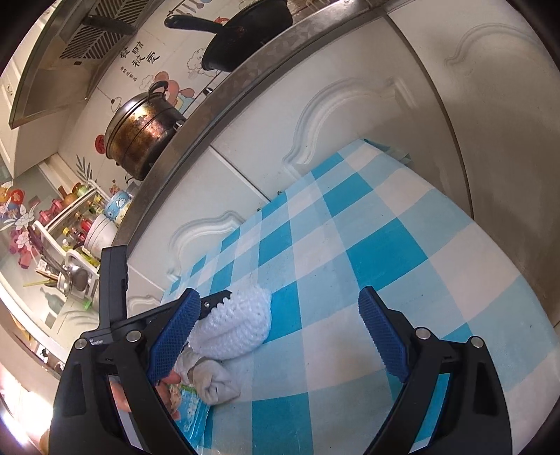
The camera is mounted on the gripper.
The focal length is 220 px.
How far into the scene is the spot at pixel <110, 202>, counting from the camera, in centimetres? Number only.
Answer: 57.6
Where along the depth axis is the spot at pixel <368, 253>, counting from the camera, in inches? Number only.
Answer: 6.7
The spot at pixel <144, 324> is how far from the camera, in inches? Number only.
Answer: 5.5
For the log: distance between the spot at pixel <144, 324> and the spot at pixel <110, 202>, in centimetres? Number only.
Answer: 67.6
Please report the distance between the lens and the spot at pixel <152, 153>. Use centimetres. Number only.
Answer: 48.9
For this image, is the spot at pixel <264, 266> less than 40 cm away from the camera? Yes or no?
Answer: Yes.
